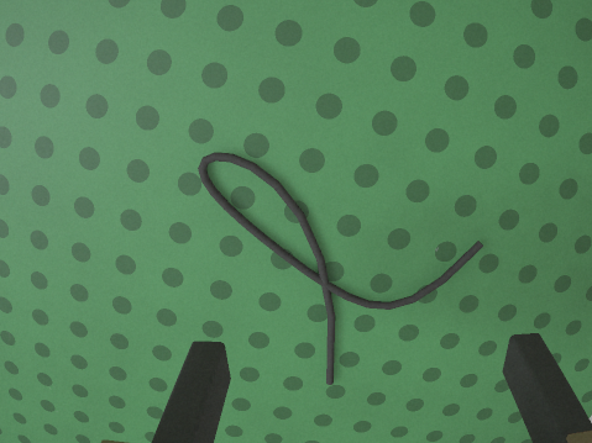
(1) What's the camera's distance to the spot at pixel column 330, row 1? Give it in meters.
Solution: Approx. 0.158 meters.
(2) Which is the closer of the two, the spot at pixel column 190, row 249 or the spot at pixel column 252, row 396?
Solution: The spot at pixel column 190, row 249.
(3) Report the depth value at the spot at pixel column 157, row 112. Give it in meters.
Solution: Approx. 0.175 meters.
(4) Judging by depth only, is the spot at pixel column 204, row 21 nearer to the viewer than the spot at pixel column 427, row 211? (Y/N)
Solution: Y.
